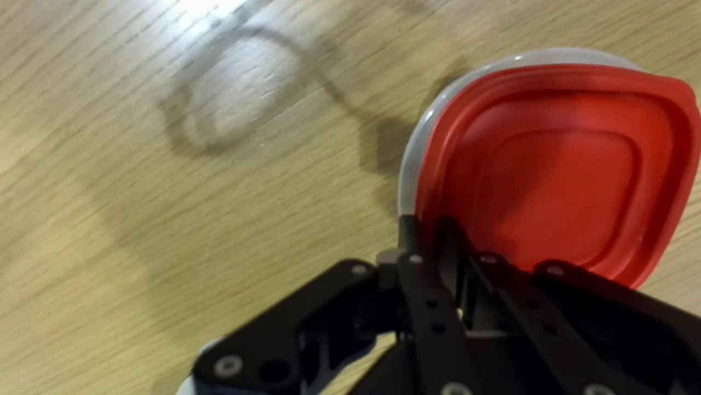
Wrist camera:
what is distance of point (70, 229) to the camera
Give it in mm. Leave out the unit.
249
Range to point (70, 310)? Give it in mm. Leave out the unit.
277
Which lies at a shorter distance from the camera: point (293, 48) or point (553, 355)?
point (553, 355)
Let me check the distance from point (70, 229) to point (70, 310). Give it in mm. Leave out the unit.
67
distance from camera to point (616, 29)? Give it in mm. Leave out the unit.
227
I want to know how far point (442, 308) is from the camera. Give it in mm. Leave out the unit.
96
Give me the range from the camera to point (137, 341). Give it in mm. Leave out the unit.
294
